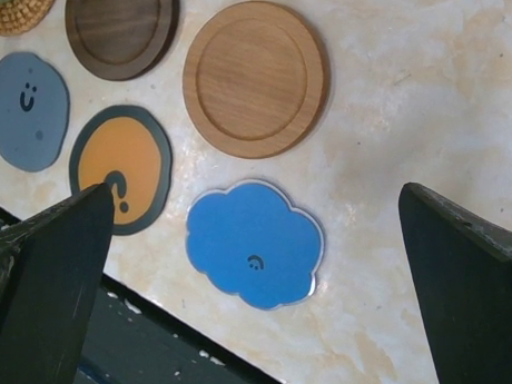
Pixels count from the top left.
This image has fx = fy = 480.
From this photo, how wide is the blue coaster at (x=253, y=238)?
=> 0.086 metres or so.
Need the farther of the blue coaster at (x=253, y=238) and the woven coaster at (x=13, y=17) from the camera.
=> The woven coaster, I'd say.
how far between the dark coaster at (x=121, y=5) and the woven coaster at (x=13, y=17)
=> Estimated: 0.098 metres.
